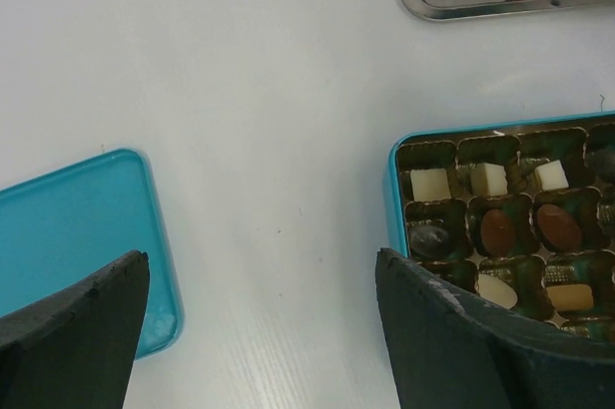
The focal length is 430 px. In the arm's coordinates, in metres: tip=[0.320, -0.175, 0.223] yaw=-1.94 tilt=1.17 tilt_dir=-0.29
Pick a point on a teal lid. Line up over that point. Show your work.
Teal lid: pixel (52, 227)
Going straight down, the gripper lands at: (311, 297)
Offset right in the image ~ -0.237 m
Offset up in the image ~ 0.068 m
Image right, in the arm's axes = (cos(yaw), sin(yaw)) = (cos(-1.94), sin(-1.94)) = (-0.361, -0.933)
Image up, in the arm's axes = (-sin(yaw), cos(yaw)) = (0.933, -0.361)
Move = offset right * image right + offset up * image up = -0.237 * (-0.361, -0.933) + 0.068 * (0.933, -0.361) = (0.149, 0.197) m
Target = tip + move = (0.320, -0.175) + (0.149, 0.197) = (0.469, 0.022) m
Length of the move = sqrt(0.149**2 + 0.197**2) = 0.247 m
Lined up before moving (within 0.02 m)? 0.247 >= 0.02, so no
